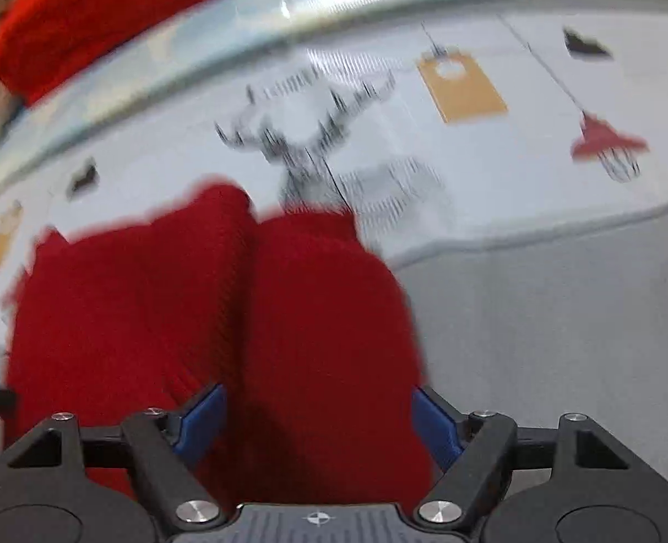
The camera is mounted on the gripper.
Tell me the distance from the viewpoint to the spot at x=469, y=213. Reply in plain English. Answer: The distance between the lens and the spot at x=469, y=213 is 26.5 cm.
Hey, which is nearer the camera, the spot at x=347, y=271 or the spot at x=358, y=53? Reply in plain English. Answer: Looking at the spot at x=347, y=271 and the spot at x=358, y=53, what sits nearer the lens is the spot at x=347, y=271.
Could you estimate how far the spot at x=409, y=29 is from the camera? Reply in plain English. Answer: The photo places the spot at x=409, y=29 at a depth of 41.5 cm.
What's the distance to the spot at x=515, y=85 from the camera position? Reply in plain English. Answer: Along the camera's viewing axis, the spot at x=515, y=85 is 32.4 cm out.
